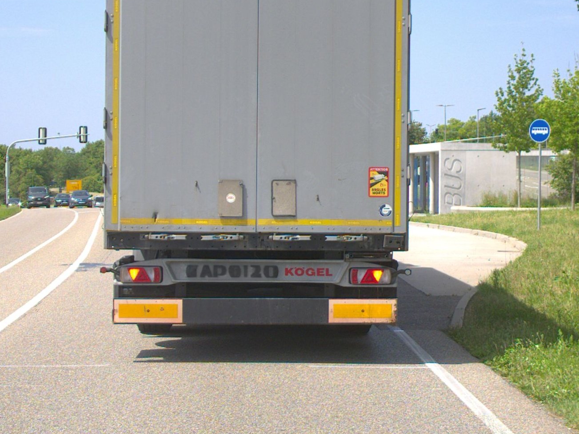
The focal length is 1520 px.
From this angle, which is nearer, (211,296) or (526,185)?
(211,296)

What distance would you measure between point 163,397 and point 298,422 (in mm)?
1351

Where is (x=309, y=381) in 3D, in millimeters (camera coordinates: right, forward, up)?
(149, 11709, -1255)

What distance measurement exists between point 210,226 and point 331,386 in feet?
5.60

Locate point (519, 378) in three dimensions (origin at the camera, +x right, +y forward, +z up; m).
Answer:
(1.85, 12.28, -1.29)

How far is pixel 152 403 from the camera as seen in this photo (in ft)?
34.4

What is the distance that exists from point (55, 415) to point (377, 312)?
11.2 ft

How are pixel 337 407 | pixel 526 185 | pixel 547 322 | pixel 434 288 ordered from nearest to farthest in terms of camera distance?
pixel 337 407 < pixel 547 322 < pixel 434 288 < pixel 526 185

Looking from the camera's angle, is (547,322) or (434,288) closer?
(547,322)

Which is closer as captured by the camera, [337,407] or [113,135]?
[337,407]

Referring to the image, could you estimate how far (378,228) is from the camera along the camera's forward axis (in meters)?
12.3

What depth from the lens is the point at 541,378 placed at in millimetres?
12107

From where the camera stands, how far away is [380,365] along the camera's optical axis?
12708 millimetres

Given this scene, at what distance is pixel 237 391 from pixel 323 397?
0.67 meters

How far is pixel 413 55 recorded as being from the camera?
12.3 metres

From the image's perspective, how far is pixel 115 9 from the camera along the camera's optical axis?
12028 mm

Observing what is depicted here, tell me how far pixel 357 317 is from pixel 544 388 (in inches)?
69.6

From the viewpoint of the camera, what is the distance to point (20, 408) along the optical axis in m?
10.1

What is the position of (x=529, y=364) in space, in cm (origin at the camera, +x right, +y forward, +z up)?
(201, 1282, -123)

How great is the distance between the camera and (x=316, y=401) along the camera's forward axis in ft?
35.1

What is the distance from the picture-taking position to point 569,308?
16975 millimetres

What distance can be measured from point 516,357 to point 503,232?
2900 cm

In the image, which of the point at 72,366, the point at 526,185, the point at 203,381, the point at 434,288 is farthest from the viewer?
the point at 526,185
